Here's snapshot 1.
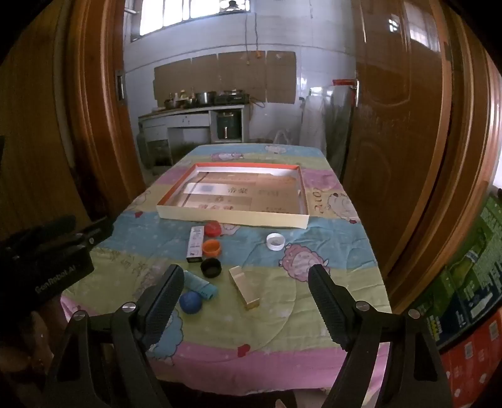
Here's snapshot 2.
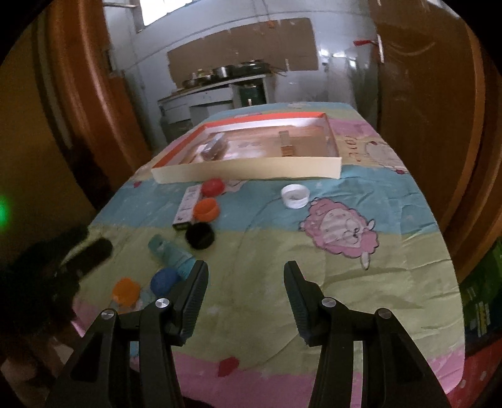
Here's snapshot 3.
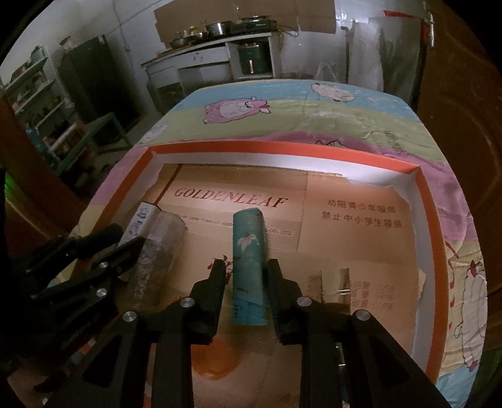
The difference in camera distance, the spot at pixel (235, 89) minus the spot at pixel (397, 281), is 0.26 meters.
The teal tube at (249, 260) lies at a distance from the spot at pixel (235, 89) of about 0.39 meters.
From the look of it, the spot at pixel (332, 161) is 0.16 meters from the camera.
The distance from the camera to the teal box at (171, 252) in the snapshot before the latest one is 0.18 meters.
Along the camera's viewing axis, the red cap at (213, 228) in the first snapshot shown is 0.34 meters out.
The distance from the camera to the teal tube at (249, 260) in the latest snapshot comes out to 0.12 meters.
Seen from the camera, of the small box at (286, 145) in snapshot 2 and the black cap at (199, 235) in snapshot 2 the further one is the small box.
